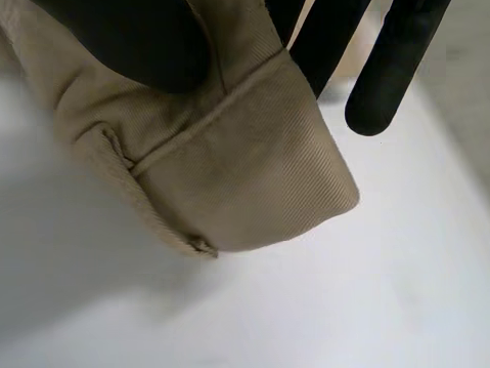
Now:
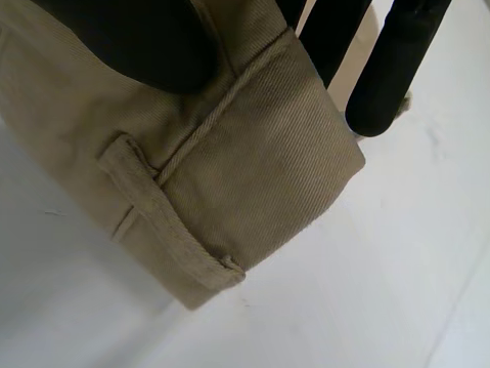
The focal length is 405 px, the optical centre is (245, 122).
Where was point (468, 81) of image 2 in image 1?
[435, 222]
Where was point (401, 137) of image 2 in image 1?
[365, 297]
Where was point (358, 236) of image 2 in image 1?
out of view
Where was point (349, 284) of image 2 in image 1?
out of view
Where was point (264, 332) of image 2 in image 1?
out of view
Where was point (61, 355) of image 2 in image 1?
out of view
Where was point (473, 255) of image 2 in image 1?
out of view
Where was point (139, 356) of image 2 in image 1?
out of view
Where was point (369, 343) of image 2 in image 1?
out of view
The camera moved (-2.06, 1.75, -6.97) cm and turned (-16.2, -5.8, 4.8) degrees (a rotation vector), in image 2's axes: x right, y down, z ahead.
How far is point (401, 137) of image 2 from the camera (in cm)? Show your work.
Match in image 1: (365, 297)
Lens distortion: small
With the camera's turn undone = (365, 297) rotated by (16.2, 5.8, -4.8) degrees = (410, 165)
Parallax in y = 165 - 137 = 28 px
Pixels from centre = 165 - 122 = 43 px
Depth = (focal length * move down - pixels from centre * move ahead) / parallax = (405 * 1.75 - 43 * (-6.97)) / 28 = (708.75 - (-299.71)) / 28 = 1008.46 / 28 = 36.0 cm
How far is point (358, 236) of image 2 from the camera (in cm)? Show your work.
Match in image 1: out of view, so can't triangulate
Depth by eye: about 27.8 cm
